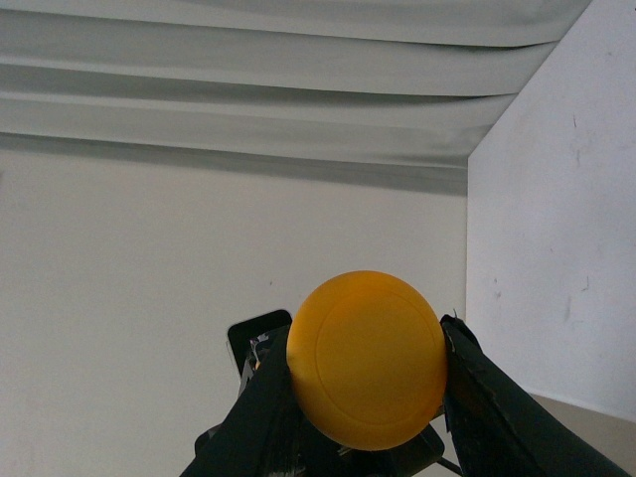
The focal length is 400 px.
<question>How much distance separates the camera from the point at 322,425, in inches?</question>
<answer>The distance between the lens and the point at 322,425 is 3.2 inches.</answer>
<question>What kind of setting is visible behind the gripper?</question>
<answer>Plain pale walls and draped grey fabric</answer>
<question>Which is the more distant of the point at 383,83 and the point at 447,269?</question>
<answer>Of the point at 383,83 and the point at 447,269, the more remote from the camera is the point at 447,269.</answer>
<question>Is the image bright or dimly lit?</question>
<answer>The image is rather dimly lit, with soft, muted light.</answer>
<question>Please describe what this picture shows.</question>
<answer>A round, yellow-orange object is held between dark gripper fingers, with pale walls and folded grey fabric in the background.</answer>
<question>How far away does the round cap at 367,359 sit from the point where this was shot, in inches?</question>
<answer>Looking through the camera, the round cap at 367,359 is about 3.3 inches away.</answer>
